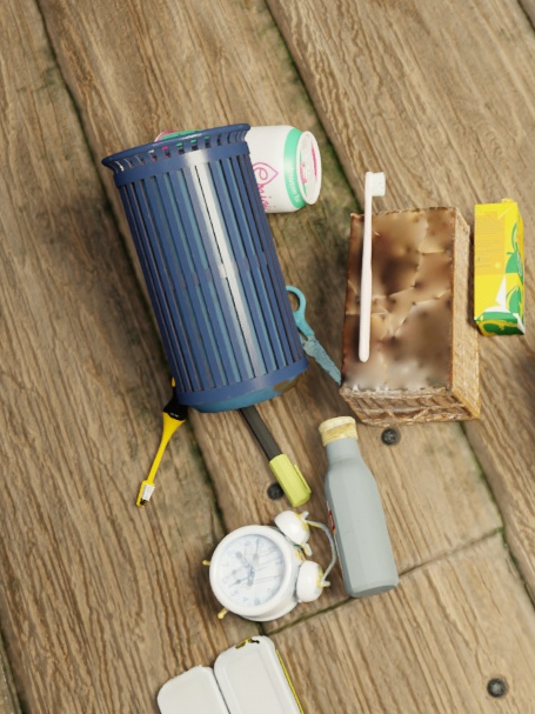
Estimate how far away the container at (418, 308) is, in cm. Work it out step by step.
Edge pixels: (411, 209), (409, 424)
True size ≈ 20.2 cm
Apparent size = √((411 − 409)² + (424 − 209)²) = 215 px
Focal length ≈ 1080 px
Distance = focal length × true size ÷ apparent size = 1080 × 20.2 ÷ 215 = 101.5 cm
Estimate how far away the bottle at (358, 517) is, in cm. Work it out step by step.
Edge pixels: (334, 417), (374, 594)
True size ≈ 16.8 cm
Apparent size = √((374 − 334)² + (594 − 417)²) = 181 px
Distance = focal length × true size ÷ apparent size = 1080 × 16.8 ÷ 181 = 100.2 cm
